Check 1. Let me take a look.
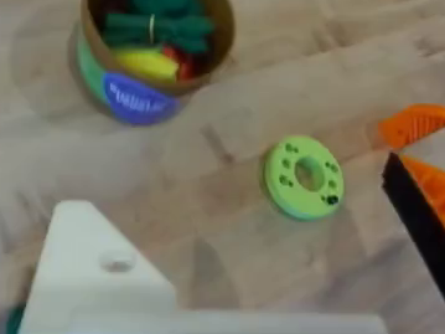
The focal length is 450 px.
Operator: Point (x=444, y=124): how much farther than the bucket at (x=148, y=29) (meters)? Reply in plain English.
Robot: Just about 0.146 meters.
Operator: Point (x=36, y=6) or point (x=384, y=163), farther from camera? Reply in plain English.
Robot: Point (x=384, y=163) lies farther out.
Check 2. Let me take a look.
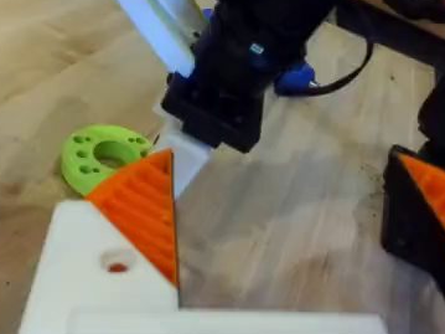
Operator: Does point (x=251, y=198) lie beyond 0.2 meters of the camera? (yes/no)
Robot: Yes.
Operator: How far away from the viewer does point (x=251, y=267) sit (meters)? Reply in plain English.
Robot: Around 0.373 meters.
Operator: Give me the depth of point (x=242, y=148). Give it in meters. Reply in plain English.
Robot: It's 0.287 meters away.
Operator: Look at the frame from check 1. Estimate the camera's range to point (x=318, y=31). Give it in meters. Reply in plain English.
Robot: 0.601 meters or so.
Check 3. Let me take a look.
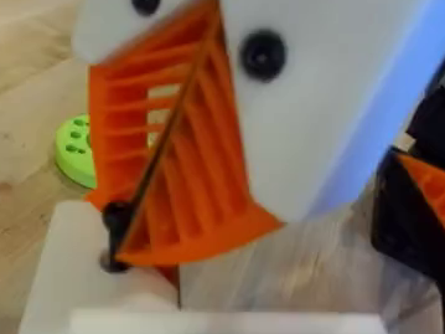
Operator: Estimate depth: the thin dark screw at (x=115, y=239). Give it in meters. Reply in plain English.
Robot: I'd estimate 0.144 meters.
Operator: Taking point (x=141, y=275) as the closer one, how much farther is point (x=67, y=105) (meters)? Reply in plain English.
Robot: Around 0.305 meters deeper.
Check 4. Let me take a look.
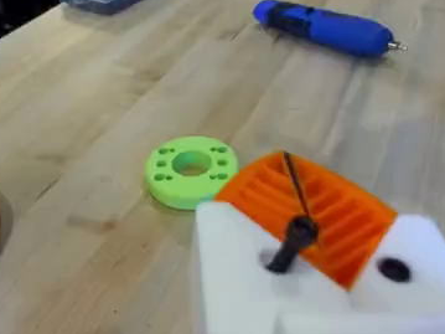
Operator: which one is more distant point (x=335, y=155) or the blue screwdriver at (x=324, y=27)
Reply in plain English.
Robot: The blue screwdriver at (x=324, y=27).
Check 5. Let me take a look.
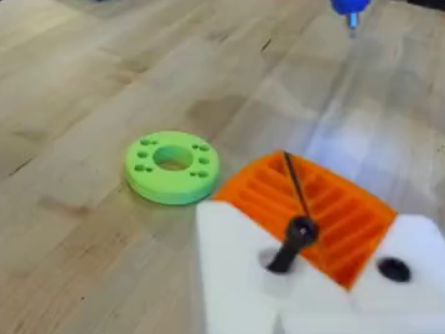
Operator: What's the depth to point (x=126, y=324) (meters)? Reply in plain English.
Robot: Approximately 0.307 meters.
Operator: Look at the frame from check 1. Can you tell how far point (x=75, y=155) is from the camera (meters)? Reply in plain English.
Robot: Somewhere near 0.404 meters.
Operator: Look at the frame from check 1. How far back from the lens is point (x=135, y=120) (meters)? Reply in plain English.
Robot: 0.420 meters, roughly.
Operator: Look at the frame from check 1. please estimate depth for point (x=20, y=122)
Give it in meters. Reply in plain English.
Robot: Roughly 0.392 meters.
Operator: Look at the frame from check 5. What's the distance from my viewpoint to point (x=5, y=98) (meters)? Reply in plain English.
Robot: Maybe 0.489 meters.
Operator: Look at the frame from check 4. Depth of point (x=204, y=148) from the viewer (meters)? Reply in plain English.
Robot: Looks like 0.439 meters.
